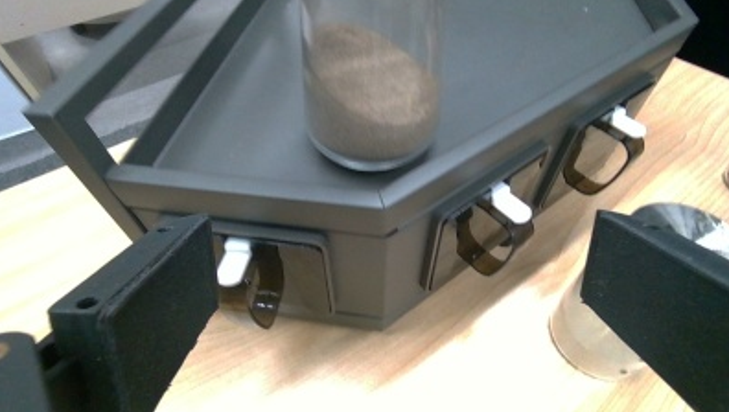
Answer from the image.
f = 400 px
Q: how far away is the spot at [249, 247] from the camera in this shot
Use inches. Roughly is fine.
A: It's about 7 inches away.
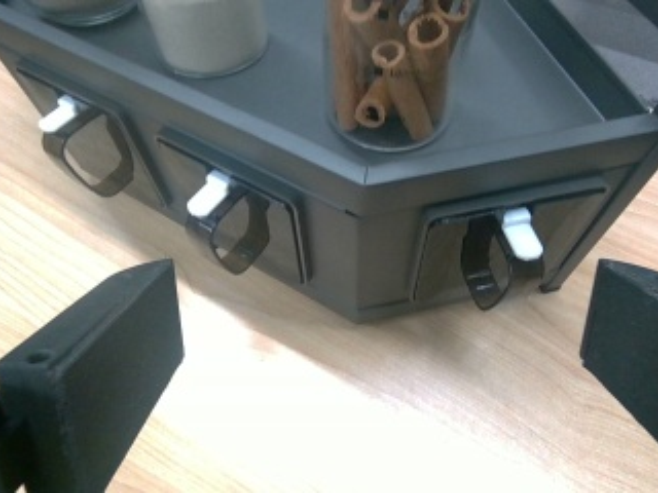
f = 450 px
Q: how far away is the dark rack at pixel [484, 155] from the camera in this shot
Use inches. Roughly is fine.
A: It's about 6 inches away.
